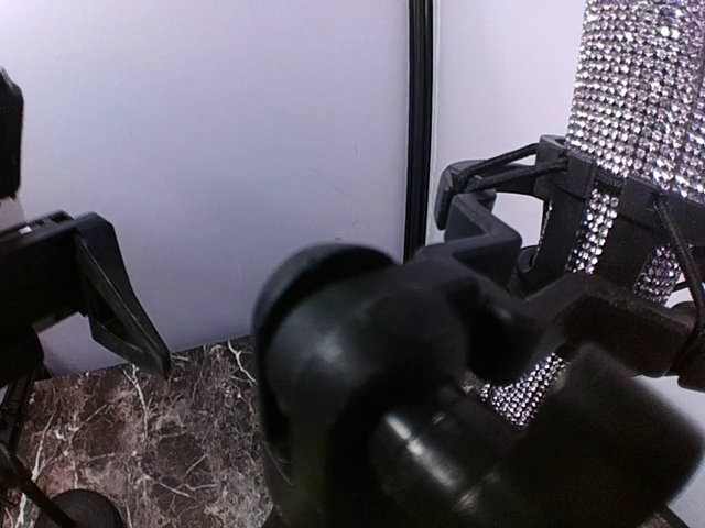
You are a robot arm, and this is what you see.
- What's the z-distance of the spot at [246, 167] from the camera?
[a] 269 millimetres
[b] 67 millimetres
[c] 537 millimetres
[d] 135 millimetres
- [c] 537 millimetres
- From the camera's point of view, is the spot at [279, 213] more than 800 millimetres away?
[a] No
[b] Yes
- [a] No
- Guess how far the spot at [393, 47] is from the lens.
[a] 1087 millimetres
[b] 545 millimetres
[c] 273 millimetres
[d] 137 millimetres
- [b] 545 millimetres
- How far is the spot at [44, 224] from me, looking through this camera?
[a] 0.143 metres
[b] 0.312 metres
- [a] 0.143 metres
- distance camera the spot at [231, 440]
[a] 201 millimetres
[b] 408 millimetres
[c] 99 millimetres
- [b] 408 millimetres
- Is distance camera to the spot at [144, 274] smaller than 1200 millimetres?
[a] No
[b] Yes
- [b] Yes
